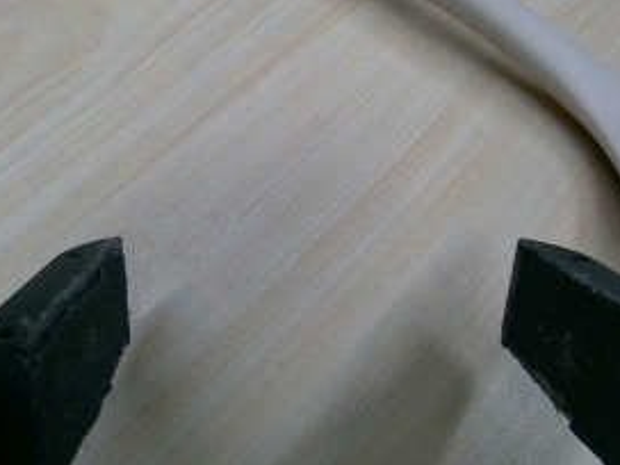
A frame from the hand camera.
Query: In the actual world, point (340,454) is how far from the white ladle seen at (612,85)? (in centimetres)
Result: approximately 13.0 cm
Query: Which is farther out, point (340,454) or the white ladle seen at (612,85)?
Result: the white ladle seen at (612,85)
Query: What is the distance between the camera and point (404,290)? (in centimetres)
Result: approximately 12.1 cm
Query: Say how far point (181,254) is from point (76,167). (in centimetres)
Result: approximately 3.7 cm
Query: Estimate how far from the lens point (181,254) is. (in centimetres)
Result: approximately 11.8 cm
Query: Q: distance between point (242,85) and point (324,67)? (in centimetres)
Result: approximately 2.5 cm
